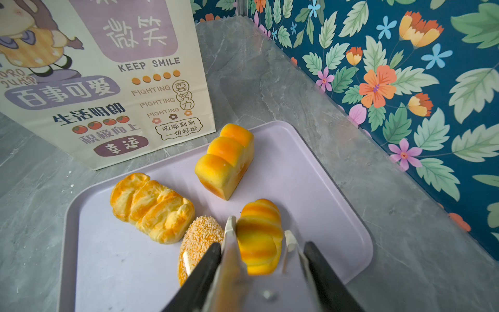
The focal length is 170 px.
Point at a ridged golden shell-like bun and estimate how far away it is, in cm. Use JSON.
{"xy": [148, 205], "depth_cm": 22.8}
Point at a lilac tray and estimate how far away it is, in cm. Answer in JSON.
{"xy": [118, 271], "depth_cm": 22.5}
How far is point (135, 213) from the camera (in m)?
0.221
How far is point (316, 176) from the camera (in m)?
0.322
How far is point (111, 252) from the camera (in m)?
0.235
